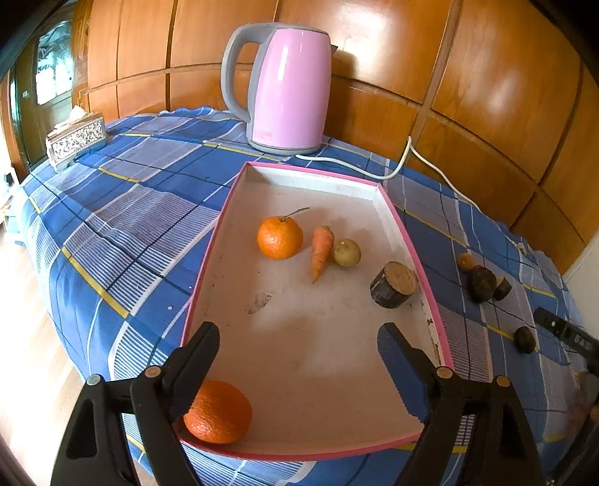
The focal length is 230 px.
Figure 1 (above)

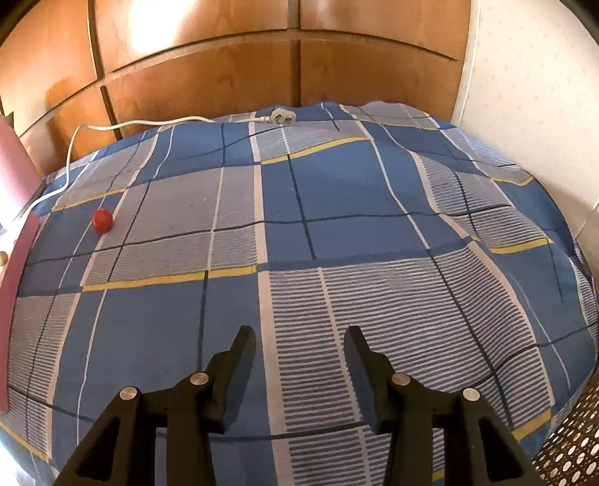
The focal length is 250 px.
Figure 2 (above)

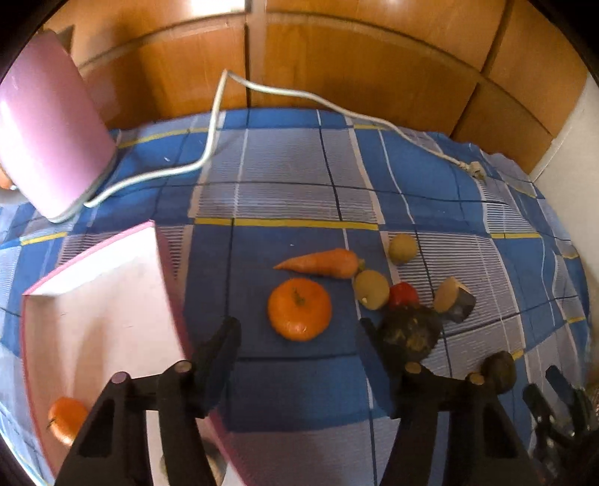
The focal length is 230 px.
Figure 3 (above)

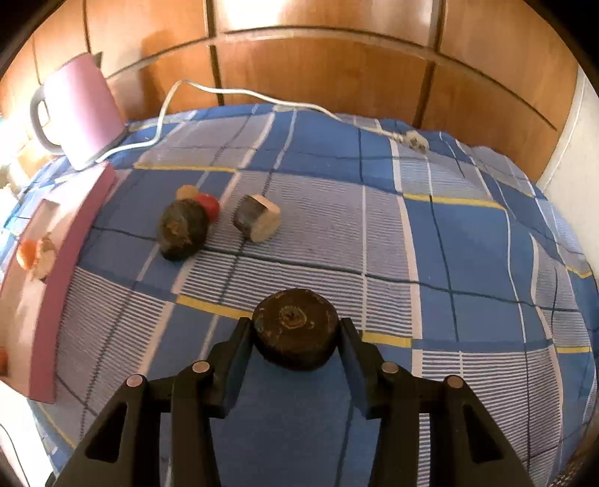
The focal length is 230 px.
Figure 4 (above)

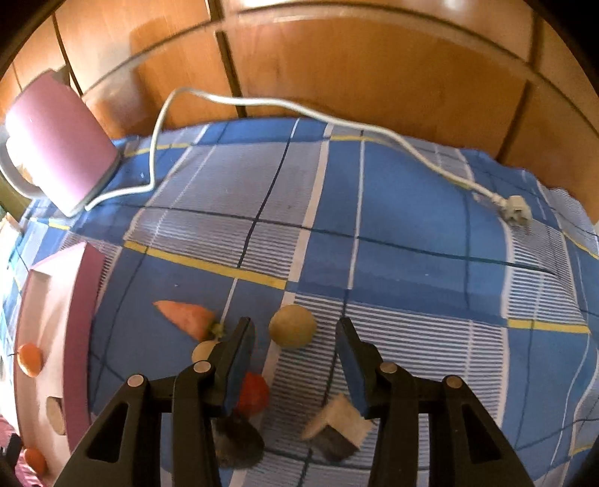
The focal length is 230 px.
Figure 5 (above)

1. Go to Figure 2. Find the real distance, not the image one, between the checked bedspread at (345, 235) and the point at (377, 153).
Around 4.5 inches.
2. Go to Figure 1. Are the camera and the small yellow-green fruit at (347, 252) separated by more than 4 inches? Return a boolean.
true
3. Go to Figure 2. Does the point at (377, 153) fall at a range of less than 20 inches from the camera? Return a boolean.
true
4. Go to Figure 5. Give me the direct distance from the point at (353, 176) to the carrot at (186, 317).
That's roughly 6.7 inches.
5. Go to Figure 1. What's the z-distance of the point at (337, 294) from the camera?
The depth is 7.6 inches.
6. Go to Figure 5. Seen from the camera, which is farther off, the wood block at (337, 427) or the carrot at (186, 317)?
The carrot lies farther out.
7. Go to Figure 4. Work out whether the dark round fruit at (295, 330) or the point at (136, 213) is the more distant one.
I think the point at (136, 213).
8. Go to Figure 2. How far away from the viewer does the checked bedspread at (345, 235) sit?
About 7.4 inches from the camera.
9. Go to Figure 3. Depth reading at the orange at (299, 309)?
Somewhere near 4.9 inches.
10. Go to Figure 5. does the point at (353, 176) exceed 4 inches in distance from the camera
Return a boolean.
true
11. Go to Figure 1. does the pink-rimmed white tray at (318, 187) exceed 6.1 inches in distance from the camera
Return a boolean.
true
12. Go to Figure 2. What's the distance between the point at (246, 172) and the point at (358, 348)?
~8.7 inches
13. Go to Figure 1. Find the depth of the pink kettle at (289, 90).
Maybe 11.3 inches.
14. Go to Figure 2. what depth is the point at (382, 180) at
The depth is 9.4 inches.
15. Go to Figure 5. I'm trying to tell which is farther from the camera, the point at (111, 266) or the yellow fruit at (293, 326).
The point at (111, 266) is the farther one.
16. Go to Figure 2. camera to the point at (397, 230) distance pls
7.6 inches from the camera.
